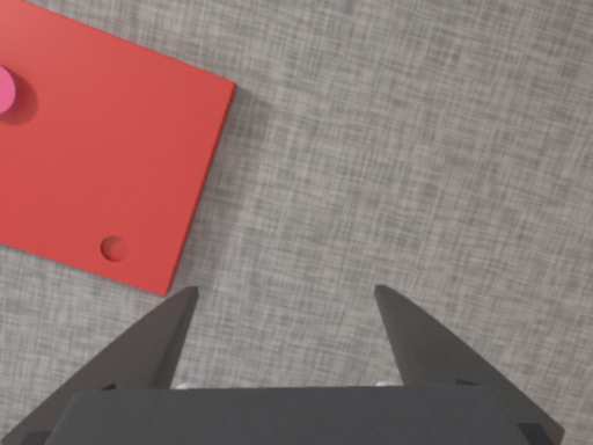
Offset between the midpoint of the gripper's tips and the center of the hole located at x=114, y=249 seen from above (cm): 10.0 centimetres
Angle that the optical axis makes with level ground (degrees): 78°
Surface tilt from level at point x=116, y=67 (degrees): 0°
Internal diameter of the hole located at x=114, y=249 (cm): 1.6 centimetres
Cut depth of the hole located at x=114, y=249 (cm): 0.3 centimetres
